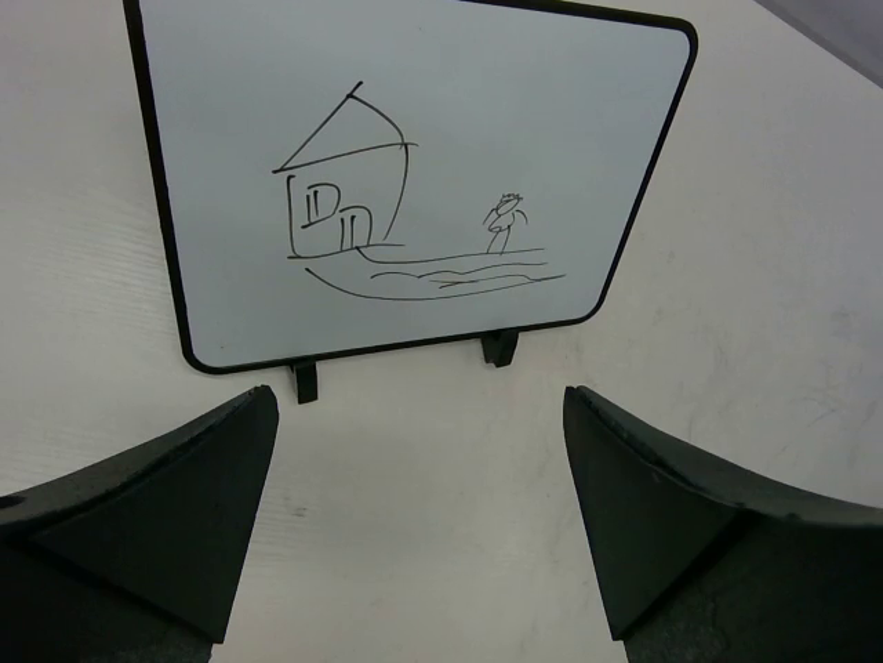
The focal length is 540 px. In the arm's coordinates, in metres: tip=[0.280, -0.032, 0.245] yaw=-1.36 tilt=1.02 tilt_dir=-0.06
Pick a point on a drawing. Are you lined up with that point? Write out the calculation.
Drawing: pixel (341, 217)
Where the gripper would land if lowered straight down: (300, 387)
Gap right in the image ≈ 0.010 m
Gap up in the image ≈ 0.093 m
Image right, in the arm's axes = (cos(yaw), sin(yaw)) = (cos(-1.36), sin(-1.36)) = (0.209, -0.978)
Image up, in the arm's axes = (-sin(yaw), cos(yaw)) = (0.978, 0.209)
Move = gap right × image right + gap up × image up = 0.010 × (0.209, -0.978) + 0.093 × (0.978, 0.209) = (0.093, 0.010) m
Goal = tip + move = (0.280, -0.032) + (0.093, 0.010) = (0.373, -0.022) m
Length of the move = √(0.093² + 0.010²) = 0.094 m
Lined up (within 0.02 m)? 0.094 ≥ 0.02, so no
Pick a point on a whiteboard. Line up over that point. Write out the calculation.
Whiteboard: pixel (388, 173)
Where the gripper would land if lowered straight down: (300, 387)
Gap right in the image ≈ 0.031 m
Gap up in the image ≈ 0.115 m
Image right, in the arm's axes = (cos(yaw), sin(yaw)) = (cos(-1.36), sin(-1.36)) = (0.209, -0.978)
Image up, in the arm's axes = (-sin(yaw), cos(yaw)) = (0.978, 0.209)
Move = gap right × image right + gap up × image up = 0.031 × (0.209, -0.978) + 0.115 × (0.978, 0.209) = (0.119, -0.006) m
Goal = tip + move = (0.280, -0.032) + (0.119, -0.006) = (0.399, -0.038) m
Length of the move = √(0.119² + (-0.006)²) = 0.119 m
Lined up before moving (within 0.02 m)? 0.119 ≥ 0.02, so no
